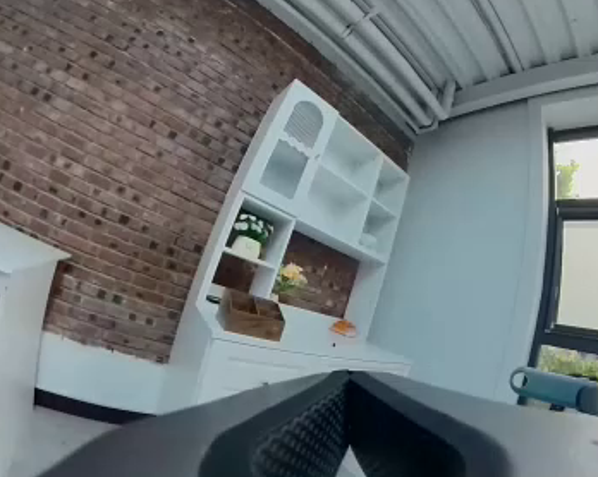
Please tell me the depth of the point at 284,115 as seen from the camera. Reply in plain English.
Roughly 1.20 m.
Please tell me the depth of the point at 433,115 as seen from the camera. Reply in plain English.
Roughly 1.87 m.
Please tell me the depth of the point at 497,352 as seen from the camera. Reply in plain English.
Roughly 1.05 m.
